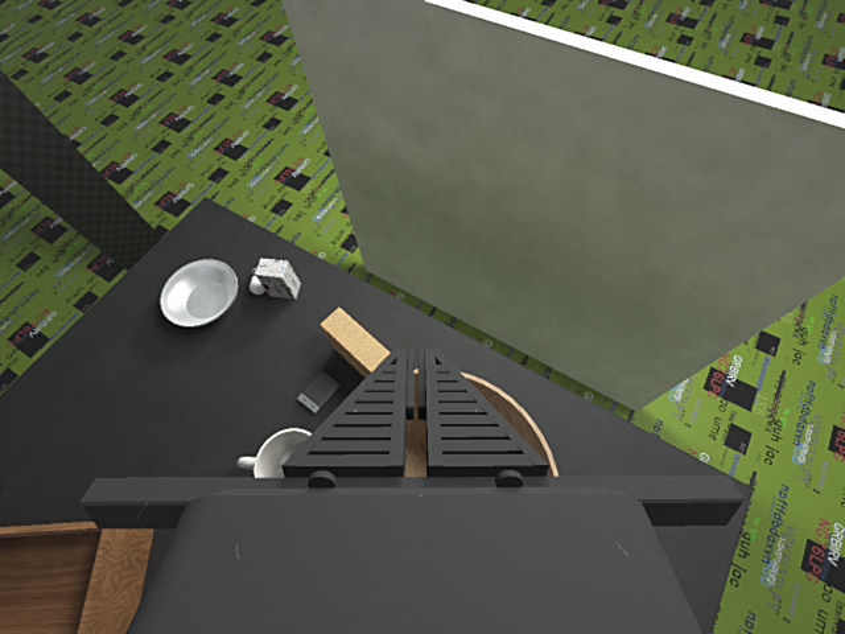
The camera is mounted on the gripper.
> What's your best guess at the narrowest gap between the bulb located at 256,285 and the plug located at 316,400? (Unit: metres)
roughly 0.16 m
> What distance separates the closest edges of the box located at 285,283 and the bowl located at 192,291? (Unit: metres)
roughly 0.04 m
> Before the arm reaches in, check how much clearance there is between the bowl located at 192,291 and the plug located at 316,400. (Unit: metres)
roughly 0.16 m
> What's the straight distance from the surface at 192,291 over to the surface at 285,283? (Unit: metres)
roughly 0.16 m
